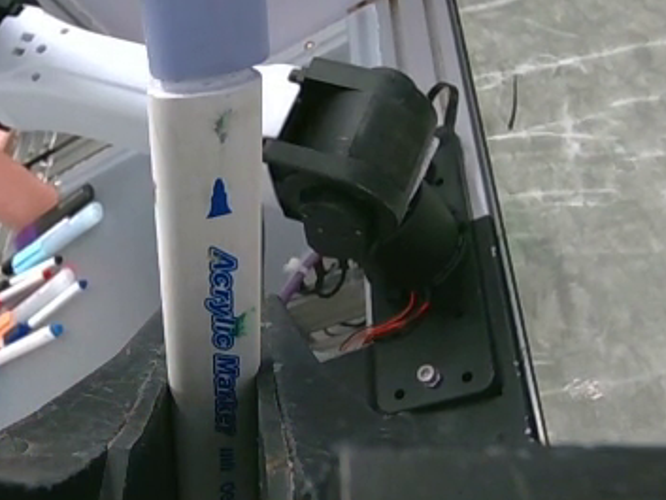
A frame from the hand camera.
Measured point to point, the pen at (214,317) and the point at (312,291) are 41.3 centimeters apart.
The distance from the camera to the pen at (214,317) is 9.7 centimeters.
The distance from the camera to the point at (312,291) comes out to 51.0 centimeters.
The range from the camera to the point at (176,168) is 8.4 centimeters.
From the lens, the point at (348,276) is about 50.4 centimeters away.
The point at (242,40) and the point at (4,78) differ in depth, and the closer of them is the point at (242,40).
